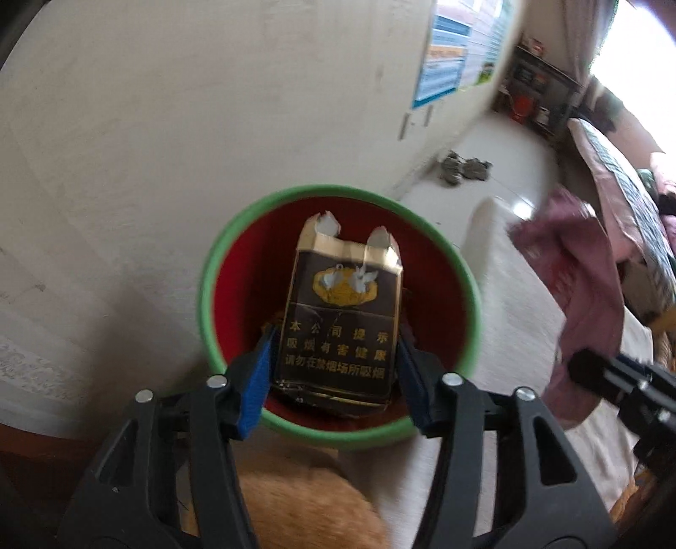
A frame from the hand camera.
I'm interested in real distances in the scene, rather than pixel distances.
The direct distance between the spot at <202, 335> and the spot at <197, 440> works out to 14.9 centimetres.
Measured in 3D, the distance from the spot at <500, 323> to the spot at <474, 256> is 9.0 centimetres.
The spot at <342, 207> lies at a distance from the spot at <146, 399> of about 25.2 centimetres.
The camera sees the spot at <500, 323> at a depth of 22.5 centimetres.
The z-distance from the camera to the spot at <474, 256> is 28.0 centimetres.
From the camera's viewpoint, the farther of the spot at <142, 327> and the spot at <197, 440> is the spot at <142, 327>.
Of the two, the spot at <202, 335> and the spot at <342, 207>, the farther is the spot at <342, 207>.
